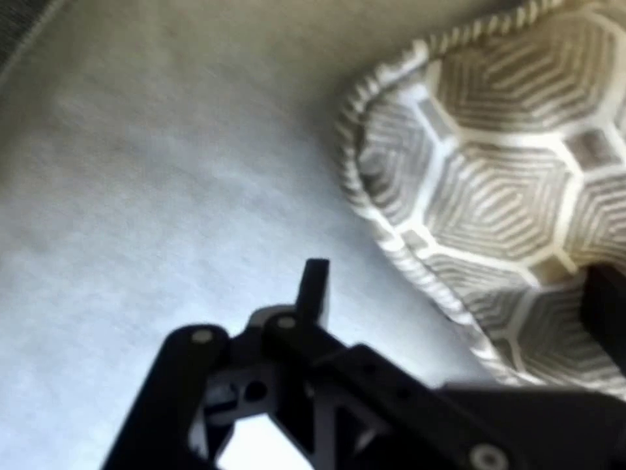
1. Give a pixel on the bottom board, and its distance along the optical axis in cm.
I don't see the bottom board anywhere in the frame.
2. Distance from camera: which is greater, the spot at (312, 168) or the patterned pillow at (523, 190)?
the spot at (312, 168)
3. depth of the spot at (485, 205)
approximately 14.3 centimetres
